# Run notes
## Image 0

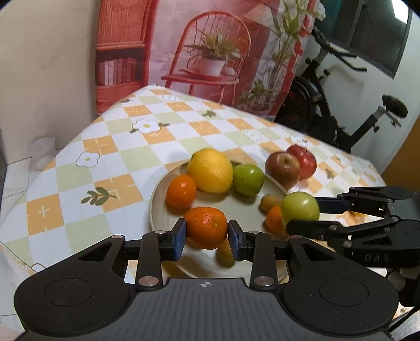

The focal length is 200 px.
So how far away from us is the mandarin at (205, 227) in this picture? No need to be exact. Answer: 144 millimeters
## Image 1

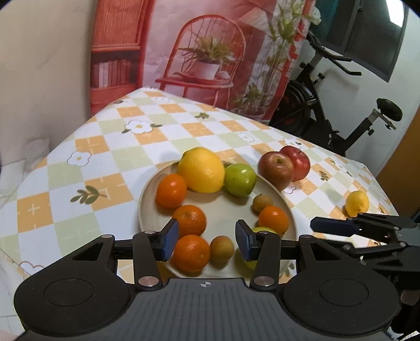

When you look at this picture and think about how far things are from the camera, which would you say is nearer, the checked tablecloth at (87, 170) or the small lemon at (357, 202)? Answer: the checked tablecloth
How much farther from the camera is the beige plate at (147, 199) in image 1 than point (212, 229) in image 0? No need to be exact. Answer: 75 millimeters
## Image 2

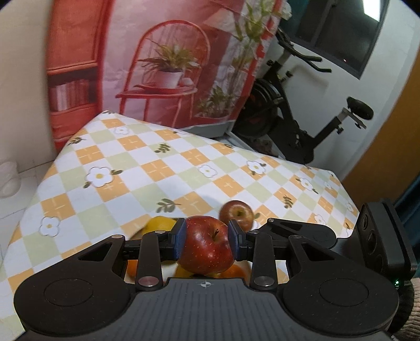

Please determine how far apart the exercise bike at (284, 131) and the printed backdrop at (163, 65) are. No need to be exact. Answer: 985 millimeters
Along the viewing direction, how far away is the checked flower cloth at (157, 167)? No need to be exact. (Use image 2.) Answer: 405 millimeters
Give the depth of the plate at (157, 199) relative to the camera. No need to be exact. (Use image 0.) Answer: 226 millimeters
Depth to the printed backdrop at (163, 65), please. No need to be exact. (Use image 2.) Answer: 739 millimeters
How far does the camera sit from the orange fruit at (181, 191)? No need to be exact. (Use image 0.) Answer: 226 millimeters
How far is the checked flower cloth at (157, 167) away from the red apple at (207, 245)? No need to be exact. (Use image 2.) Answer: 282 millimeters
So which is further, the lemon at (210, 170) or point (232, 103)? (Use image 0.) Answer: point (232, 103)
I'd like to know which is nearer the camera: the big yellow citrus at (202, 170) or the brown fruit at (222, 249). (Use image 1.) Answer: the brown fruit
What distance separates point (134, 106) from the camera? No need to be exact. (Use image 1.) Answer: 429 millimeters
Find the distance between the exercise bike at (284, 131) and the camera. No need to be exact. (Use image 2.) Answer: 1343 millimeters
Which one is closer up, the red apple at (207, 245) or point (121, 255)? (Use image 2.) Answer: point (121, 255)
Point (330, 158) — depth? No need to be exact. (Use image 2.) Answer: 1368 millimeters
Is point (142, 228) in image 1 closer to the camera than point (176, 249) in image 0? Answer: no
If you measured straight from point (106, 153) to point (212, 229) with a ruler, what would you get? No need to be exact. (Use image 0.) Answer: 232 millimeters
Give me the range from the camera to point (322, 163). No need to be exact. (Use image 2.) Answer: 1425 millimeters
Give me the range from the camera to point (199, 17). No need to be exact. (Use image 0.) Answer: 614 millimeters
